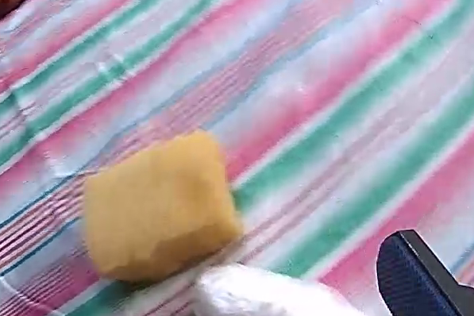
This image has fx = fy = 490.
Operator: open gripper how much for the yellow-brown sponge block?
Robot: 7.1 cm
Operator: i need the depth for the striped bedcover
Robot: 25.8 cm
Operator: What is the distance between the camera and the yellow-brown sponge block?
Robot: 21.2 cm
